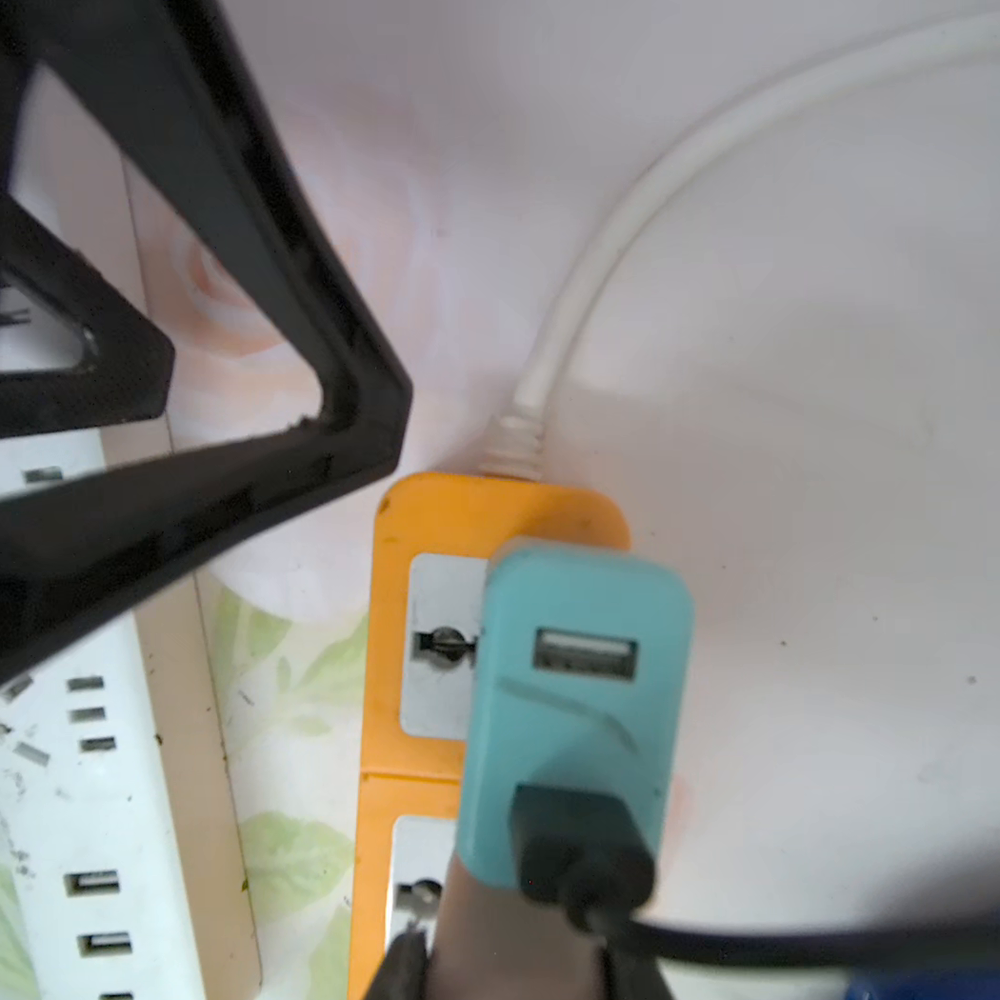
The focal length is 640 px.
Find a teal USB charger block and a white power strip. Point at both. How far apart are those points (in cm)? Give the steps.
Teal USB charger block: pixel (590, 614), depth ≈ 9.0 cm
White power strip: pixel (69, 725), depth ≈ 13.8 cm
Difference across the image ≈ 10.9 cm
Depth difference = 13.8 - 9.0 = 4.8 cm
Distance = √(difference across the image² + depth difference²) = √(10.9² + 4.8²) = 11.9 cm
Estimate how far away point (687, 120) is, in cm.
13.8
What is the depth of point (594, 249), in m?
0.14
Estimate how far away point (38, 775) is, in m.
0.14
